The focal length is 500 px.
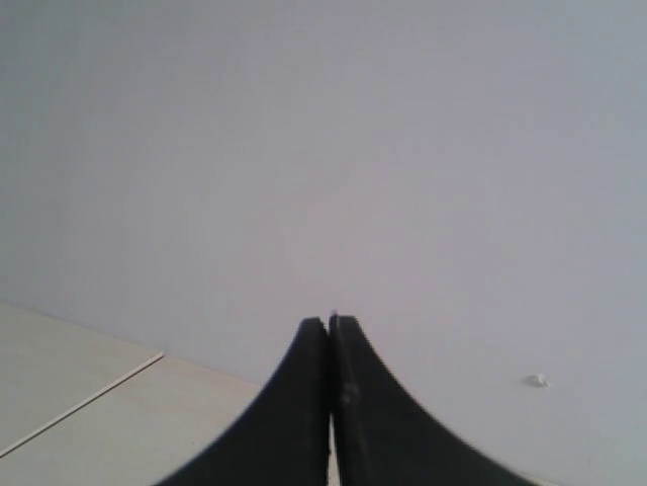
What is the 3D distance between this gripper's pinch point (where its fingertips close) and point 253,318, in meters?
0.614

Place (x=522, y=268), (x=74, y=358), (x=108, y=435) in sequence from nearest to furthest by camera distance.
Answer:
(x=108, y=435)
(x=522, y=268)
(x=74, y=358)

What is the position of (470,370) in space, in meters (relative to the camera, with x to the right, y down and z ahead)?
(0.193, 0.194, 0.650)

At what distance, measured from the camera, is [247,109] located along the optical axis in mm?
668

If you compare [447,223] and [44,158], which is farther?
[44,158]

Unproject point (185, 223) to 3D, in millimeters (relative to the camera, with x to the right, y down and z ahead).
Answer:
(-196, 4, 720)

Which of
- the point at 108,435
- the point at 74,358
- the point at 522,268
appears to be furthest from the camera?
the point at 74,358

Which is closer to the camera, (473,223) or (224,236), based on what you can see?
(473,223)

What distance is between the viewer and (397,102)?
0.618 meters

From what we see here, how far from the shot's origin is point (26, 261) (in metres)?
0.801

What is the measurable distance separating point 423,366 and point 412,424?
24.69 inches

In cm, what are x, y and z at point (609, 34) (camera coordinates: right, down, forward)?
(31.5, -20.3, 55.0)

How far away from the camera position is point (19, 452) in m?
0.480

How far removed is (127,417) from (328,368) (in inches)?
22.51

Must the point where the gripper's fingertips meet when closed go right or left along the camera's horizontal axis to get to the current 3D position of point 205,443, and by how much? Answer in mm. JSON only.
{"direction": "left", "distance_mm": 132}

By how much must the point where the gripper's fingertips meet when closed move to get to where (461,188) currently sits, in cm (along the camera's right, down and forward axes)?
(17.1, -7.1, 49.6)

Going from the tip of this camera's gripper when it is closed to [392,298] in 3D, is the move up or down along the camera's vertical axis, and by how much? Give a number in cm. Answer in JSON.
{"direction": "down", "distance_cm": 7.1}

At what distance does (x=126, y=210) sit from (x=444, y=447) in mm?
741

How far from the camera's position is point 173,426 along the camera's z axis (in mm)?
583

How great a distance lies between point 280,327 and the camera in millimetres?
707

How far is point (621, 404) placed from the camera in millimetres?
611

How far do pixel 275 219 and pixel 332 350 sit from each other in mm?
590

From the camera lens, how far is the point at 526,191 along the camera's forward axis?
0.598m

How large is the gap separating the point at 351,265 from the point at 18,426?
1.352 ft

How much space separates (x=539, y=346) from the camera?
2.047 ft

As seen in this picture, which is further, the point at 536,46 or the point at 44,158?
the point at 44,158

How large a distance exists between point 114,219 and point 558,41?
635 mm
